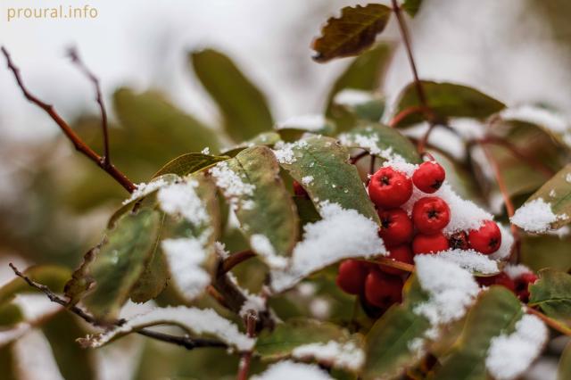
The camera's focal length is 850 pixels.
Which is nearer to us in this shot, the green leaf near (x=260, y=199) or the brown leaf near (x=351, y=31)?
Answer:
the green leaf
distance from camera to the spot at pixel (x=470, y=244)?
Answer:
roughly 15.8cm
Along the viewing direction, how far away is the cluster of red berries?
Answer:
roughly 15.7cm
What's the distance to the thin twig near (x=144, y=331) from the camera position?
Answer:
roughly 15.6cm
